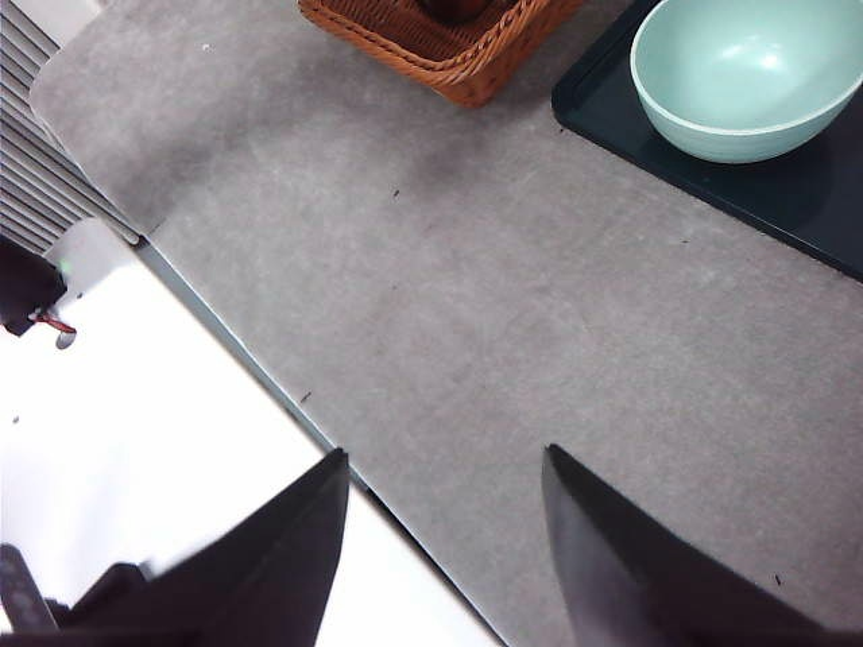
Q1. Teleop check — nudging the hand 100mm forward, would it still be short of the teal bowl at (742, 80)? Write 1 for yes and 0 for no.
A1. 1

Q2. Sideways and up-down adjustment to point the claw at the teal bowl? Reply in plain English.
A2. Move the gripper 189mm right and 75mm up.

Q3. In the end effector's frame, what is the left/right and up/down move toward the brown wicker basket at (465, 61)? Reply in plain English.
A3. Move the gripper 15mm right and 86mm up.

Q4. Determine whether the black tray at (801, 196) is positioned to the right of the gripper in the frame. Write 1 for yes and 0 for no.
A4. 1

